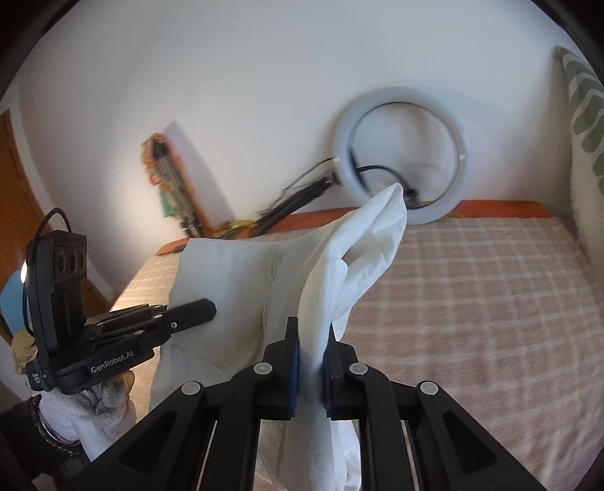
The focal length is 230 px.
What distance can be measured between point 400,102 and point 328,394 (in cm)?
42.6

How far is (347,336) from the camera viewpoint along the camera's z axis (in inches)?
11.12

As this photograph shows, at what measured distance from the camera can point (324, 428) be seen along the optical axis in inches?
3.25

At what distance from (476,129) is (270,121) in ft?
1.33

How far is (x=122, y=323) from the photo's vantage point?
14.8 centimetres

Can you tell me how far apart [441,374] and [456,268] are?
16.7 cm

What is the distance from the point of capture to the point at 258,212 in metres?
0.57

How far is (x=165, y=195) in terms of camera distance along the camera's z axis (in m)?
0.52

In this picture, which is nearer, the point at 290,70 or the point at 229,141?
the point at 290,70

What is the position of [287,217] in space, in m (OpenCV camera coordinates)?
(-0.040, -0.104, 0.542)

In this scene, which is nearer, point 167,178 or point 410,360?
point 410,360

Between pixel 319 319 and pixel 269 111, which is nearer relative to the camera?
pixel 319 319

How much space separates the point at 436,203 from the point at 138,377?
0.62 metres

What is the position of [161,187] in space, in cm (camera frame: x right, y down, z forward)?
(-37.0, -19.3, 49.7)

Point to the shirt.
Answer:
(234, 280)

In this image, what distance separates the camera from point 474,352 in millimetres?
208

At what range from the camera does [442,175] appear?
0.37 m

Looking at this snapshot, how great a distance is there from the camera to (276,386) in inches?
2.82
